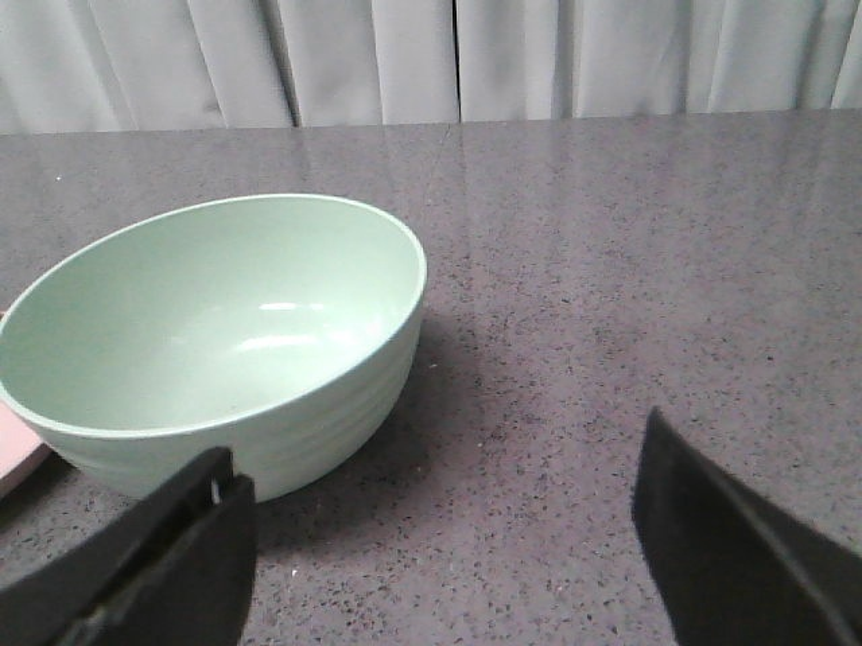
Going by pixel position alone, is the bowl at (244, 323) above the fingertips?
Yes.
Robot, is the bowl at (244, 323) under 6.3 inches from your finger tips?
No
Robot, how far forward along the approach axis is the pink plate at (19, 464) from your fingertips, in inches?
7.0 inches forward.
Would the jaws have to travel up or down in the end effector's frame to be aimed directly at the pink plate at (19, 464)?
Shift down.
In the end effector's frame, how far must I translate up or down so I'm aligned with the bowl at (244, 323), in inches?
Move the gripper 3.2 inches down.
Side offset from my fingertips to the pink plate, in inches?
For the pink plate: 7.9 inches left.
